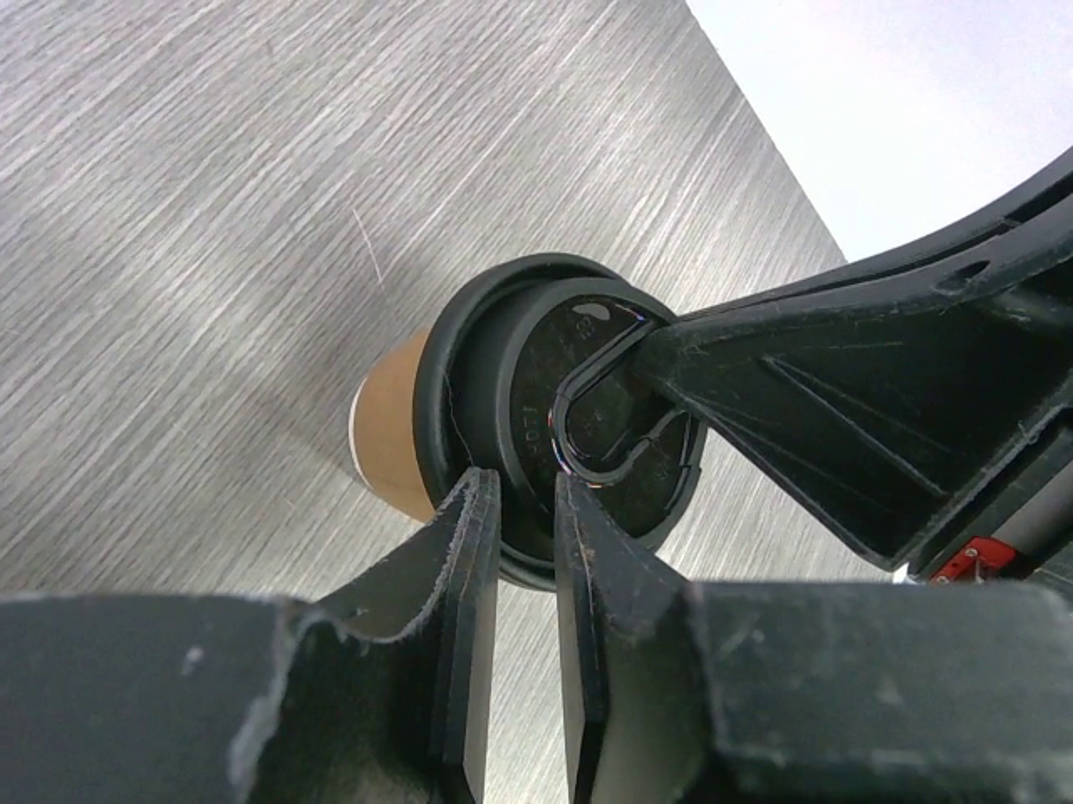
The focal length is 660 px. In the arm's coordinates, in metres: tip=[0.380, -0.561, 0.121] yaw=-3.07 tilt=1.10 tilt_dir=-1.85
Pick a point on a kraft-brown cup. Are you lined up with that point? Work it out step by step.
Kraft-brown cup: pixel (404, 489)
Going straight down, the gripper lands at: (521, 486)
Gap right in the picture ~ -0.010 m
Gap up in the picture ~ -0.001 m
Picture right, in the arm's axes = (cos(yaw), sin(yaw)) = (cos(-3.07), sin(-3.07)) = (-0.997, -0.072)
Picture up, in the arm's axes = (-sin(yaw), cos(yaw)) = (0.072, -0.997)
Move = gap right * picture right + gap up * picture up = -0.010 * (-0.997, -0.072) + (-0.001) * (0.072, -0.997) = (0.010, 0.002) m
Target = tip + move = (0.380, -0.561) + (0.010, 0.002) = (0.390, -0.559) m
Distance to move = sqrt(0.010**2 + 0.002**2) = 0.010 m
Lined up (within 0.02 m)? 0.010 < 0.02, so yes
